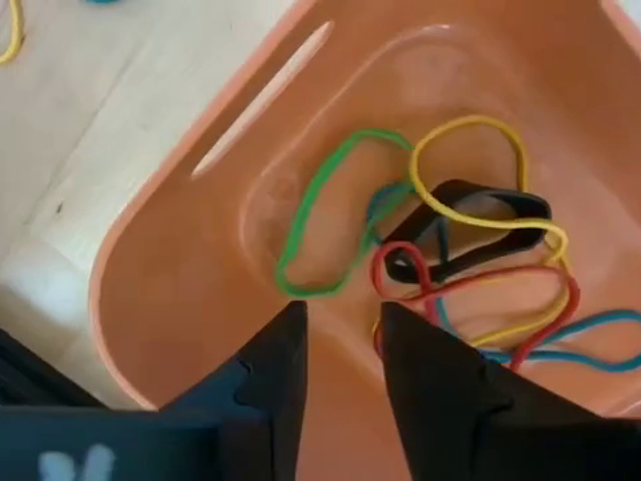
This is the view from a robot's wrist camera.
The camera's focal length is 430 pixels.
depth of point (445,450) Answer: Around 6.9 cm.
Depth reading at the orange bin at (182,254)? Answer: The camera is 13.2 cm from the orange bin at (182,254).
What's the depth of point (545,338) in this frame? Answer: Maybe 18.1 cm.
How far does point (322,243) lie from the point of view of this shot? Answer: Close to 17.3 cm.
